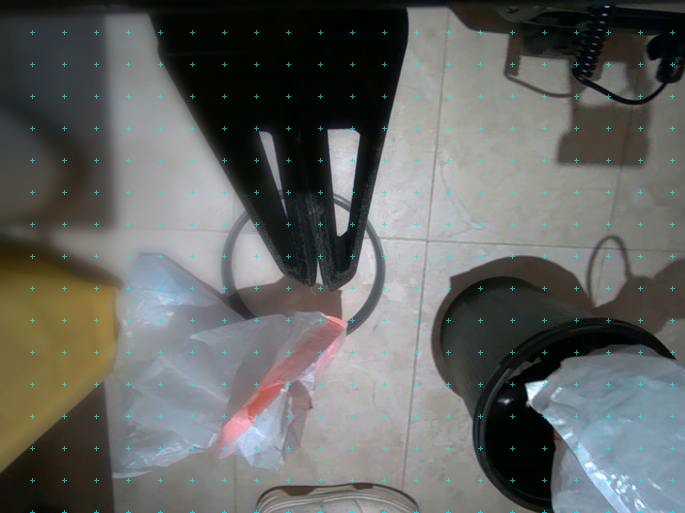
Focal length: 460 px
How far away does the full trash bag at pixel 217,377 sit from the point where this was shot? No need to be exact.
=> 513 millimeters
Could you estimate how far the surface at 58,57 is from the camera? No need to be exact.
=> 648 millimeters
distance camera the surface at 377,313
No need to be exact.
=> 759 millimeters
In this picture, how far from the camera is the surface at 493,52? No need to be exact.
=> 674 millimeters
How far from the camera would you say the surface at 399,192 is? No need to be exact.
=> 716 millimeters
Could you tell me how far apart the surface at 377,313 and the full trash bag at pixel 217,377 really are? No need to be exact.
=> 317 millimeters
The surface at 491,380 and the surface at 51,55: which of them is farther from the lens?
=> the surface at 51,55
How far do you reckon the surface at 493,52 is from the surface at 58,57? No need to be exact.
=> 624 millimeters
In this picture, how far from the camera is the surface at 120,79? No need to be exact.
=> 658 millimeters
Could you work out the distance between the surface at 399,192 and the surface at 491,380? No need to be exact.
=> 325 millimeters
